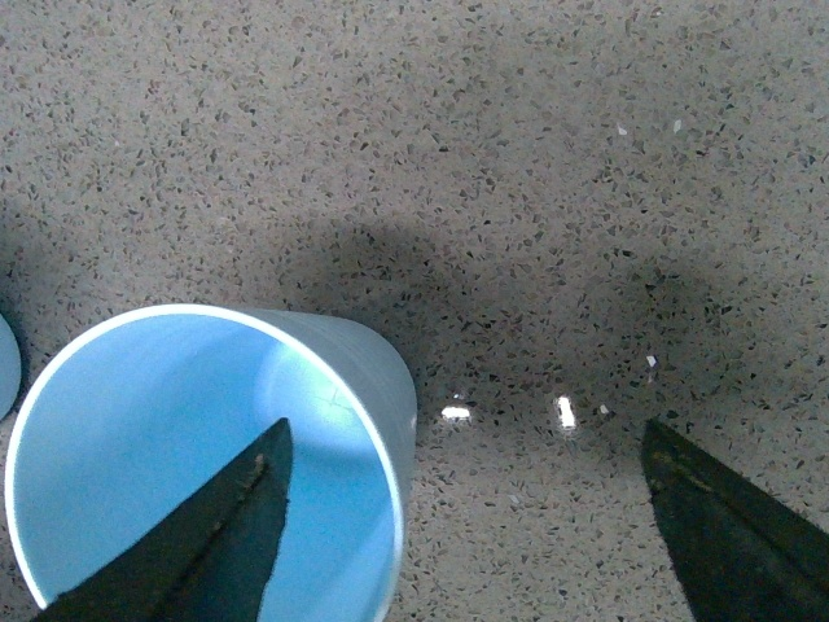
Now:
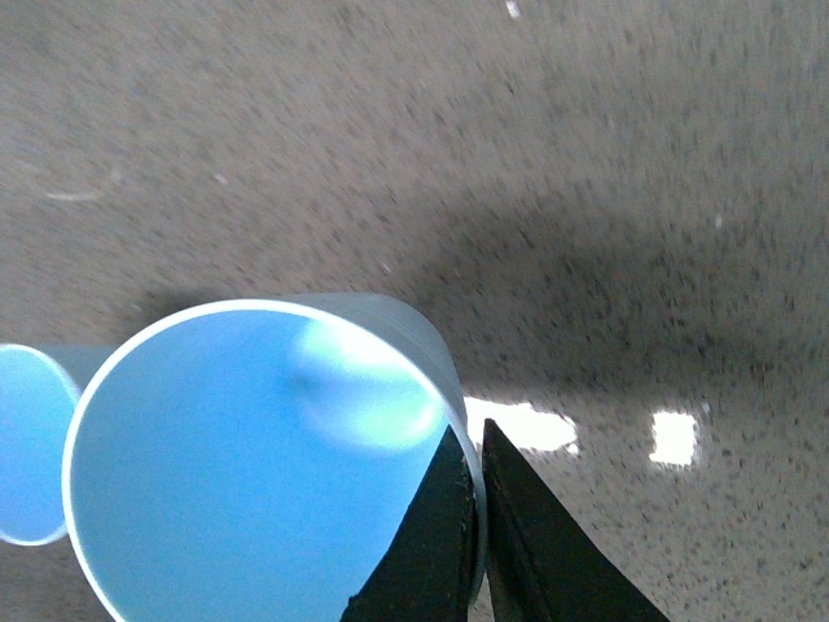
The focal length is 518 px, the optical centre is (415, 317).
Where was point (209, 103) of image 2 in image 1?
out of view
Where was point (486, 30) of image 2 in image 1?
out of view
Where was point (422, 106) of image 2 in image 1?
out of view
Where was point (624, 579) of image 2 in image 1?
on the gripper
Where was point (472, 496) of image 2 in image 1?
on the gripper
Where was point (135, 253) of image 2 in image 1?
out of view
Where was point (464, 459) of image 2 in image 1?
on the gripper
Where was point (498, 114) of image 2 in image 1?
out of view
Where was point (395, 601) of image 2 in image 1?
on the gripper
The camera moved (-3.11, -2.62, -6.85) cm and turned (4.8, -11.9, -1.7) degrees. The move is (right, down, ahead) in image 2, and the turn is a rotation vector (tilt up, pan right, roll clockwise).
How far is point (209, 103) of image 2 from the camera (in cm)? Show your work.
Match in image 1: out of view, so can't triangulate
Depth ≈ 29.3 cm
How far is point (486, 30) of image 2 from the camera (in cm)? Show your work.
Match in image 1: out of view, so can't triangulate
Depth ≈ 24.0 cm
